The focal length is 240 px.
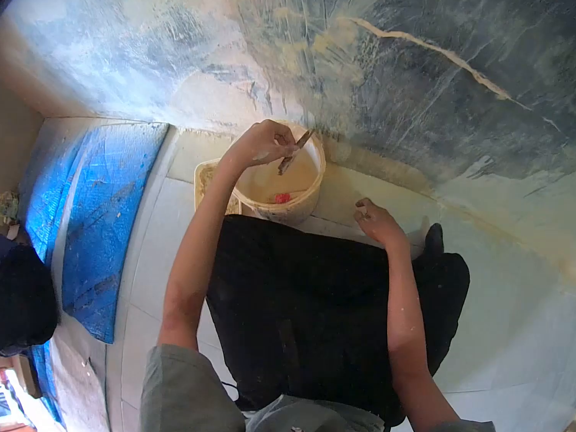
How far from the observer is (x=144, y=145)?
0.643 m

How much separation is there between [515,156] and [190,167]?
30.89 inches

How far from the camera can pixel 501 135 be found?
0.253 metres

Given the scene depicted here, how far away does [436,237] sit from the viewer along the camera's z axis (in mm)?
460

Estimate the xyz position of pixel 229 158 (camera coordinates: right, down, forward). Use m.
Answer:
(-0.079, -0.077, 0.308)

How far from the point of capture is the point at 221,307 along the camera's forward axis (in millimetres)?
401

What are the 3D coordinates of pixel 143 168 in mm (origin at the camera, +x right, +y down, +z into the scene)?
(-454, -153, 631)

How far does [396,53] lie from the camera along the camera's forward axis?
23.6 centimetres

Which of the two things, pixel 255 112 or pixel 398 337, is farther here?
pixel 255 112

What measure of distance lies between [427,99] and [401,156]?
0.183 m

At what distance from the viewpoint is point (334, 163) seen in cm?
58.7

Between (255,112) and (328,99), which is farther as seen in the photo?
(255,112)

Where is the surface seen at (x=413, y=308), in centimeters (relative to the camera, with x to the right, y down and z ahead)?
(20.9, 15.3, 33.4)

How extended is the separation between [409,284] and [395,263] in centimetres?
4.6

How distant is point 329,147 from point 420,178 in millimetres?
236

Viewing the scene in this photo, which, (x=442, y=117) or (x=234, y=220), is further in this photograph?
(x=234, y=220)

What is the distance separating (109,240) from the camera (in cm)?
58.6

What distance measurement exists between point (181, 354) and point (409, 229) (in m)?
0.553

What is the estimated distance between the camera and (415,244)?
52.8 cm

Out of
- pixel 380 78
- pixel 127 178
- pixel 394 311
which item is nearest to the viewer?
pixel 380 78

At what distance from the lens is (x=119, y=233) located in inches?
23.21

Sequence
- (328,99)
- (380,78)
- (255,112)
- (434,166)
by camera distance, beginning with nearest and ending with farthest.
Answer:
(380,78), (328,99), (434,166), (255,112)

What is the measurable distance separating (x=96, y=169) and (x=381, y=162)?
94.9cm
